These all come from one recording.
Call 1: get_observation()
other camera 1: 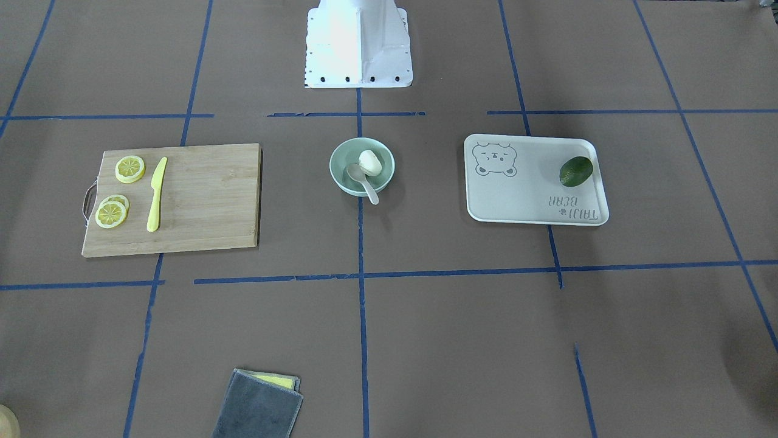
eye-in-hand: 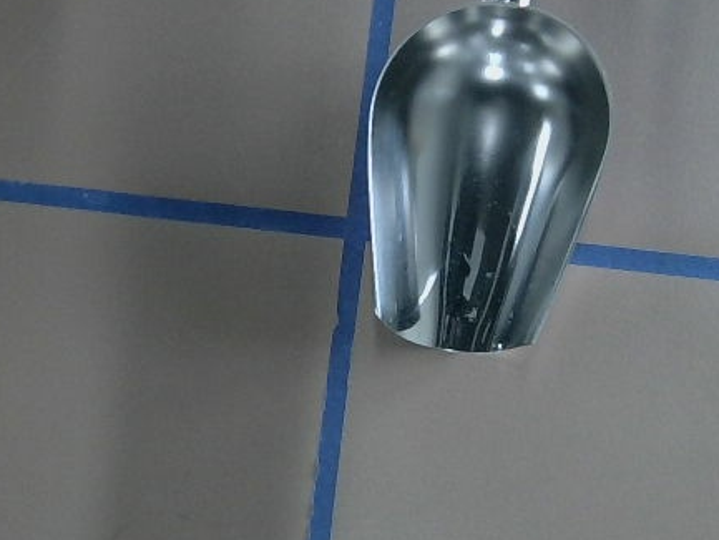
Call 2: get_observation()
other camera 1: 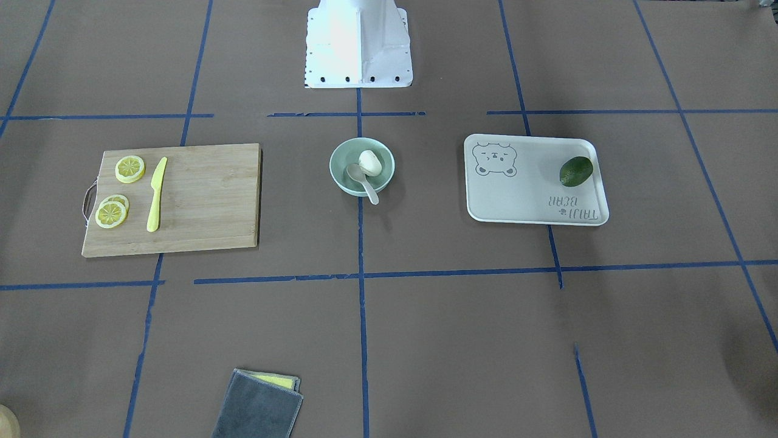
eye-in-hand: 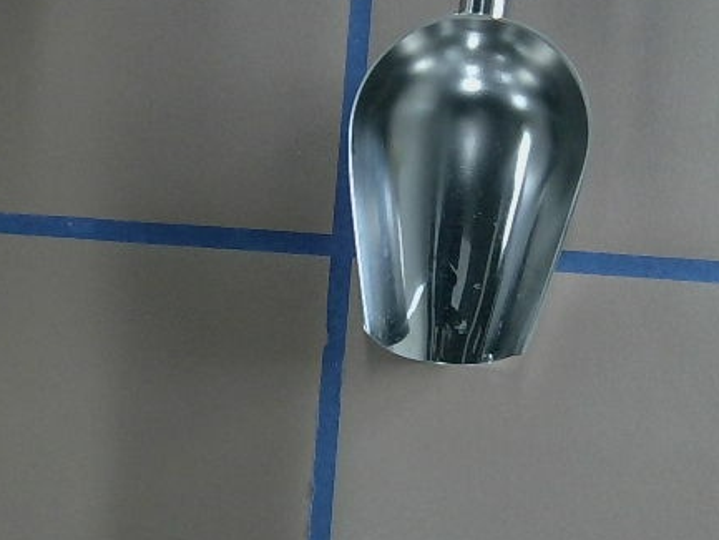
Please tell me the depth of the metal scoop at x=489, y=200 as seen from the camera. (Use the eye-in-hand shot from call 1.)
around 31.3 centimetres
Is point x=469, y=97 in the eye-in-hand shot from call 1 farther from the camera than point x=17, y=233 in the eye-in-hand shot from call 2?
no
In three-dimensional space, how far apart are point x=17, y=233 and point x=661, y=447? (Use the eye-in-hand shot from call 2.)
around 31.1 centimetres
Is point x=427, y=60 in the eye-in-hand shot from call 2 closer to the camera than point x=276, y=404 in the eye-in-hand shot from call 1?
yes
